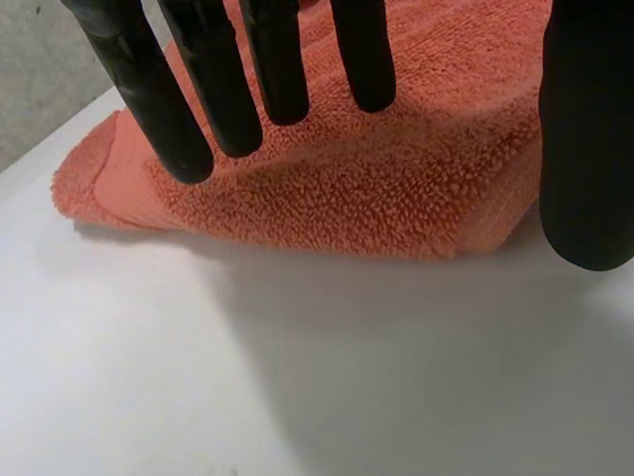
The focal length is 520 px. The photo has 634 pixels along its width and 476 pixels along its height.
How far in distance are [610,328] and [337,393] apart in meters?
0.106

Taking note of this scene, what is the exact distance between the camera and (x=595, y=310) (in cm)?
18.8

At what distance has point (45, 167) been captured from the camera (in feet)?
1.698

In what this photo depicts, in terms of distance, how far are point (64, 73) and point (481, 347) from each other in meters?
0.556

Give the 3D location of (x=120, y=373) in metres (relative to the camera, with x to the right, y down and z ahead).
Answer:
(-0.097, 0.068, 0.267)

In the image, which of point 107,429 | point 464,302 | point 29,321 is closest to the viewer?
point 464,302

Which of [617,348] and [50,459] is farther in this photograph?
[50,459]

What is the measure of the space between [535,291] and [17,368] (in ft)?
0.911

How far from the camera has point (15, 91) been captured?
22.28 inches

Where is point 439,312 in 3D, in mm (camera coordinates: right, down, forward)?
(51, 31, 213)

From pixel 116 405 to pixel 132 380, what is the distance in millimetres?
13

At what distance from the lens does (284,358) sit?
9.08 inches

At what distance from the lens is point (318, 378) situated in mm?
217

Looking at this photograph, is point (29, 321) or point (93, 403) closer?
point (93, 403)

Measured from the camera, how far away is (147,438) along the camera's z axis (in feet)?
0.770

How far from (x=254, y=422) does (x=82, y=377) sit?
0.111m

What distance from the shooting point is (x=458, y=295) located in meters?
0.214

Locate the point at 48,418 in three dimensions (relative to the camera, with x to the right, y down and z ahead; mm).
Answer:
(-132, 89, 267)

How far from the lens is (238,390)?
23.0 cm

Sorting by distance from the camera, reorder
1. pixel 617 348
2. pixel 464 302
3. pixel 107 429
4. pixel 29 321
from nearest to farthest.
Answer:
1. pixel 617 348
2. pixel 464 302
3. pixel 107 429
4. pixel 29 321

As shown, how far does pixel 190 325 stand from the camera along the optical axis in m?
0.268

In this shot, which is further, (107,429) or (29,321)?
(29,321)

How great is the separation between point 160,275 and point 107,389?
0.225 ft
